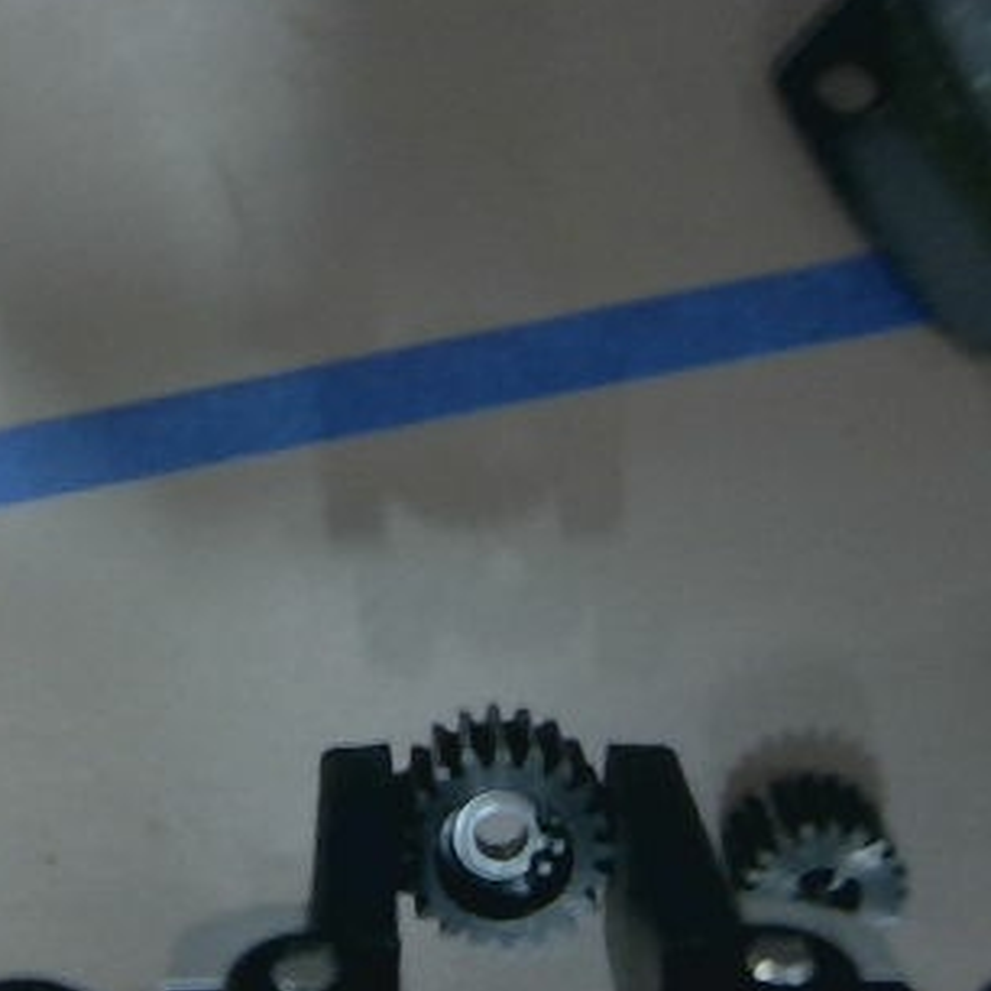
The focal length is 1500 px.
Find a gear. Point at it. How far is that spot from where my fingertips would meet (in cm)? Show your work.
Where the fingertips would meet: pixel (497, 839), depth: about 16.0 cm
Gear: pixel (513, 820), depth: about 14.1 cm
Forward = object depth - fingertip depth = 14.1 - 16.0 = -1.9 cm
Right of the fingertips: about 0.0 cm
Down from the fingertips: about -0.9 cm
Distance = sqrt(forward^2 + right^2 + down^2) = sqrt((-1.9)^2 + 0.0^2 + (-0.9)^2) = 2.1 cm
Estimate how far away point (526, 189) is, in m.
0.173
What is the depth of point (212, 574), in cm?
18.8
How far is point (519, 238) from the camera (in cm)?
17.5
